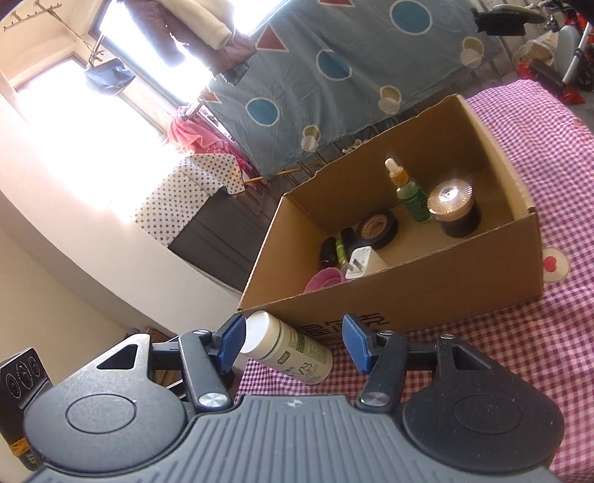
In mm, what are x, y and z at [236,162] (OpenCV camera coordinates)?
(-314, -487, 1415)

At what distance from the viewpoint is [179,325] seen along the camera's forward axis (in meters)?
0.938

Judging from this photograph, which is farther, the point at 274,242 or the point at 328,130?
the point at 328,130

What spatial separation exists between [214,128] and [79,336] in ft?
5.057

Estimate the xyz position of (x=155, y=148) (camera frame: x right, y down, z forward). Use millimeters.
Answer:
(-1039, -786, 1782)

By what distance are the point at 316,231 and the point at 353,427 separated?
0.405 m

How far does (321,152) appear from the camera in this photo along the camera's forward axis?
1.692 metres

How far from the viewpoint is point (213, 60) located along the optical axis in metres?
0.887

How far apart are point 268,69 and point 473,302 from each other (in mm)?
1566

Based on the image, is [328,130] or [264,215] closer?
[328,130]

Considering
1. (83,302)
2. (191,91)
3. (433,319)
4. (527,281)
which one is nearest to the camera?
(527,281)

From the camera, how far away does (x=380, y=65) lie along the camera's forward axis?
44.41 inches

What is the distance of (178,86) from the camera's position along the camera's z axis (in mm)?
1701

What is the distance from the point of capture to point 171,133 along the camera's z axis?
5.574ft

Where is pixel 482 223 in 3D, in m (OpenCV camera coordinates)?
(0.203, -0.033, 0.251)

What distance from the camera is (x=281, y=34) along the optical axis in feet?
3.662

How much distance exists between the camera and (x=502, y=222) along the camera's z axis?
0.229 metres

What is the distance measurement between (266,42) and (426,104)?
36.91 inches

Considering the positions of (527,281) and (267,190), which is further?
(267,190)

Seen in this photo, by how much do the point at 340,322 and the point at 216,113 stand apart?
1.734m

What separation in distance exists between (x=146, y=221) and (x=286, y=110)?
1.016 meters

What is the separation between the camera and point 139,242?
3.030ft

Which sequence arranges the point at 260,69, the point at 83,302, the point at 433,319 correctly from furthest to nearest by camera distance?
the point at 260,69, the point at 83,302, the point at 433,319
